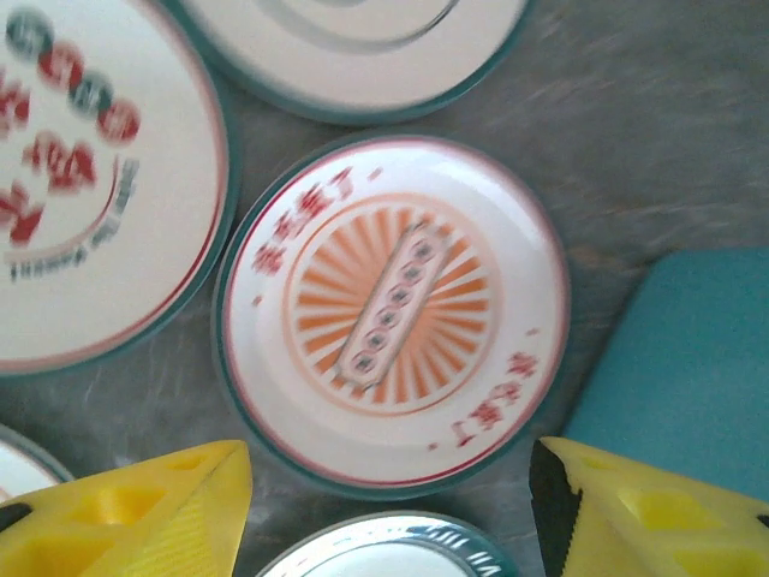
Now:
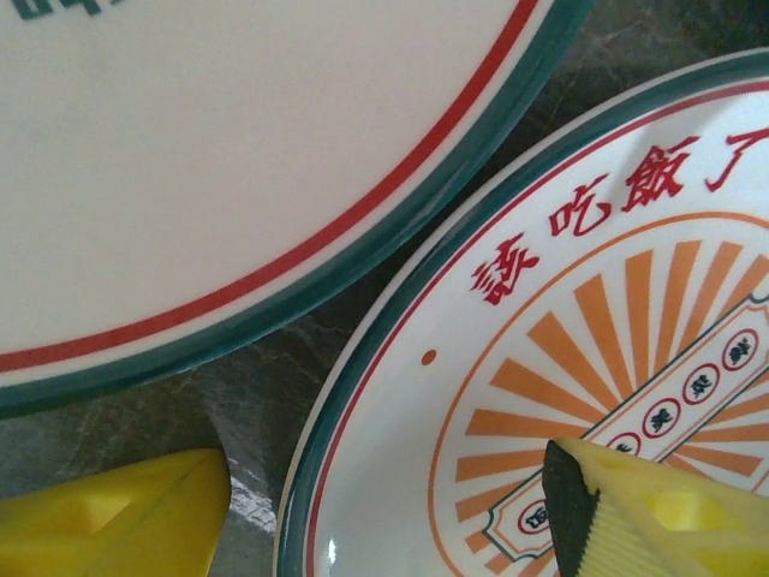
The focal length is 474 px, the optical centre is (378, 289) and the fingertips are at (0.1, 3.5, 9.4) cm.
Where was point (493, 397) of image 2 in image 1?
[302, 310]
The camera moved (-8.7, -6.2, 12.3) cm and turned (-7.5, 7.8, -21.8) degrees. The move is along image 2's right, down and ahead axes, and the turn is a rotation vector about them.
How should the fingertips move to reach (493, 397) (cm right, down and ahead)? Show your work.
Match in image 1: (302, 310)
Lens distortion: small
Corrected for the turn = (302, 310) rotated by (7.5, -7.8, 21.8) degrees = (244, 205)
Shift in x = 244 - 493 = -249 px
Pixels from centre = 244 - 378 = -134 px
Depth = (focal length * move right - pixels from centre * move ahead) / shift = (474 * (-8.7) - (-134) * 12.3) / (-249) = (-4123.8 - (-1648.2)) / (-249) = -2475.6 / (-249) = 9.9 cm
Right of the camera = (x - centre x) * depth / focal length = (493 - 378) * 9.9 / 474 = 2.4 cm
Down from the camera = (y - centre y) * depth / focal length = (397 - 289) * 9.9 / 474 = 2.3 cm
Offset = (right, down, depth) - fingertips = (2.4, 2.3, 9.9) - (0.1, 3.5, 9.4) = (2.3, -1.2, 0.5) cm
Between the fingers? maybe
